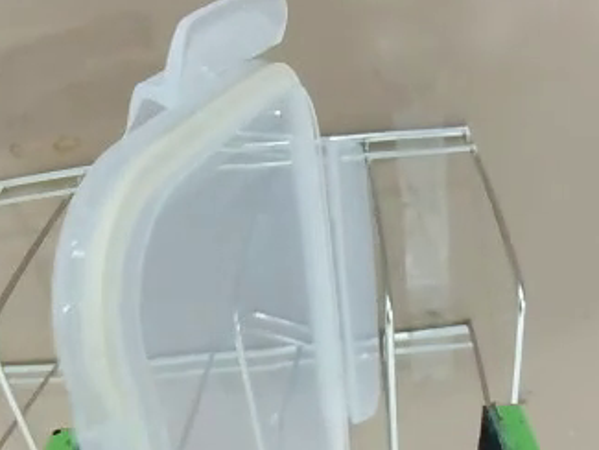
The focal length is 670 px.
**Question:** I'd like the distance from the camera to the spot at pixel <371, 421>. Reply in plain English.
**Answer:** The distance from the camera to the spot at pixel <371, 421> is 29.6 centimeters.

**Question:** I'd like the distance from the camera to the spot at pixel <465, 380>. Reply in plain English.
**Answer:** The distance from the camera to the spot at pixel <465, 380> is 28.7 centimeters.

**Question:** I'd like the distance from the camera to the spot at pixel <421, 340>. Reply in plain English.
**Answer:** The distance from the camera to the spot at pixel <421, 340> is 27.7 centimeters.

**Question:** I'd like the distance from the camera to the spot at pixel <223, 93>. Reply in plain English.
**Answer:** The distance from the camera to the spot at pixel <223, 93> is 14.3 centimeters.

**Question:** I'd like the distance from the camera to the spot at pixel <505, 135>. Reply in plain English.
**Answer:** The distance from the camera to the spot at pixel <505, 135> is 23.9 centimeters.

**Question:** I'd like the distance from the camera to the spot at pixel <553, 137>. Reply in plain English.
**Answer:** The distance from the camera to the spot at pixel <553, 137> is 23.8 centimeters.

